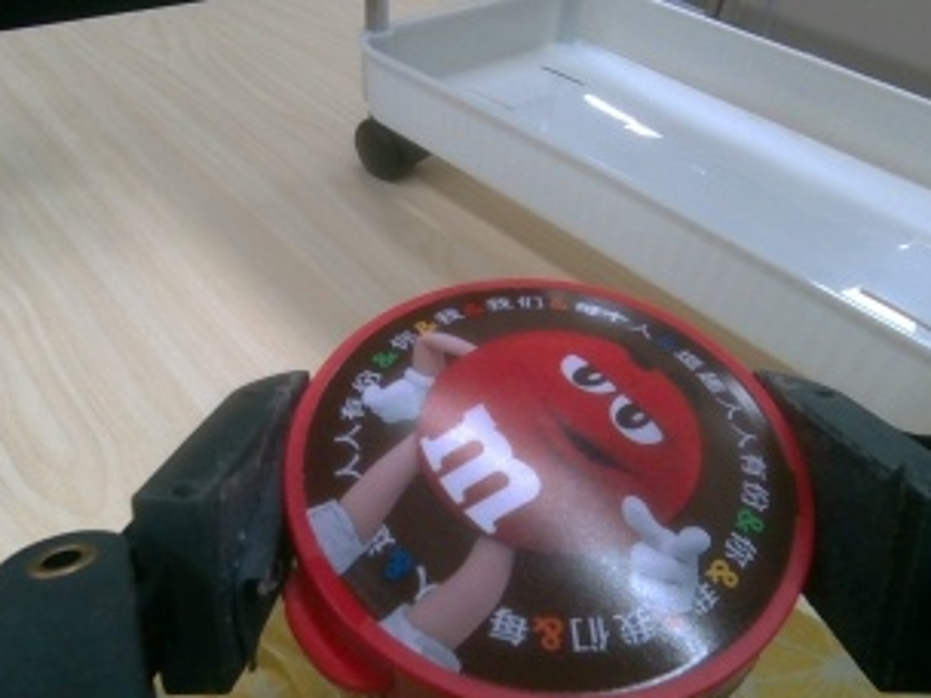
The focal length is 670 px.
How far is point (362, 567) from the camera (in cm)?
7.3
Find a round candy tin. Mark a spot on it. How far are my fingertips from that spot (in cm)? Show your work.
Where the fingertips would meet: pixel (520, 406), depth ≈ 11.2 cm
Round candy tin: pixel (552, 497), depth ≈ 7.9 cm
Ahead = object depth - fingertip depth = 7.9 - 11.2 = -3.3 cm
Right of the fingertips ≈ 0.1 cm
Down from the fingertips ≈ 0.9 cm
Distance = √(ahead² + right² + down²) = √((-3.3)² + 0.1² + 0.9²) = 3.4 cm
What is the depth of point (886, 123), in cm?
35.9
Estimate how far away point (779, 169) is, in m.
0.353
